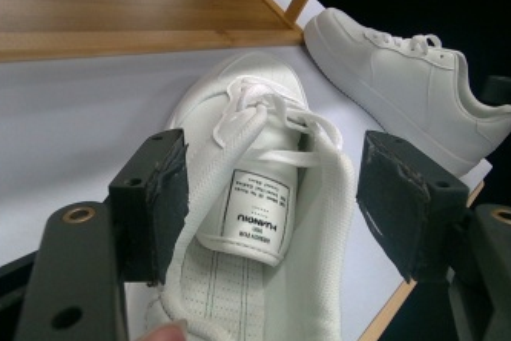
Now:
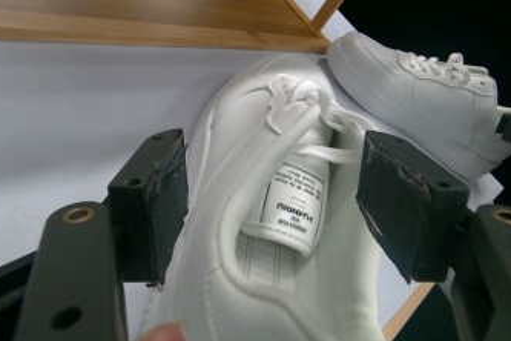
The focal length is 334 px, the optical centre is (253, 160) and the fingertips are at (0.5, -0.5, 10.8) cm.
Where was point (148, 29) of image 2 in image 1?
[118, 38]
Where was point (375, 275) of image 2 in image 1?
[336, 287]
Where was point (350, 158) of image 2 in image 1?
[313, 161]
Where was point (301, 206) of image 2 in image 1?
[264, 215]
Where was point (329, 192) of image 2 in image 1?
[296, 198]
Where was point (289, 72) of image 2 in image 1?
[252, 72]
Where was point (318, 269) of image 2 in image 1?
[287, 278]
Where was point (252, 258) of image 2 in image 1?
[218, 273]
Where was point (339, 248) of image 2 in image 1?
[304, 257]
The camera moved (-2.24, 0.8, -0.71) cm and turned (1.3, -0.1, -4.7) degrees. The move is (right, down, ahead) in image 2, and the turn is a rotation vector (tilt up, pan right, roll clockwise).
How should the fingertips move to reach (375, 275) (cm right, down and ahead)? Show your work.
Match in image 1: (336, 287)
Lens distortion: small
With the camera's turn undone = (336, 287) rotated by (-1.3, 0.1, 4.7) degrees = (326, 302)
Parallax in x = 326 - 375 = -49 px
Pixels from centre = 326 - 253 = 73 px
Depth = (focal length * move right - pixels from centre * move ahead) / parallax = (334 * (-2.24) - 73 * (-0.71)) / (-49) = (-748.16 - (-51.83)) / (-49) = -696.33 / (-49) = 14.2 cm
Right of the camera = (x - centre x) * depth / focal length = (375 - 253) * 14.2 / 334 = 5.2 cm
Down from the camera = (y - centre y) * depth / focal length = (275 - 160) * 14.2 / 334 = 4.9 cm
Offset = (right, down, depth) - fingertips = (5.2, 4.9, 14.2) - (0.5, -0.5, 10.8) = (4.7, 5.4, 3.4) cm
Would the fingertips close on that exact spot? no
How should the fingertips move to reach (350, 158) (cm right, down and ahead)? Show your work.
Match in image 1: (313, 161)
Lens distortion: small
With the camera's turn undone = (313, 161) rotated by (-1.3, 0.1, 4.7) degrees = (313, 174)
Parallax in x = 313 - 350 = -37 px
Pixels from centre = 313 - 253 = 60 px
Depth = (focal length * move right - pixels from centre * move ahead) / parallax = (334 * (-2.24) - 60 * (-0.71)) / (-37) = (-748.16 - (-42.6)) / (-37) = -705.56 / (-37) = 19.1 cm
Right of the camera = (x - centre x) * depth / focal length = (350 - 253) * 19.1 / 334 = 5.5 cm
Down from the camera = (y - centre y) * depth / focal length = (158 - 160) * 19.1 / 334 = -0.1 cm
Offset = (right, down, depth) - fingertips = (5.5, -0.1, 19.1) - (0.5, -0.5, 10.8) = (5.0, 0.4, 8.3) cm
Would the fingertips close on that exact spot? no
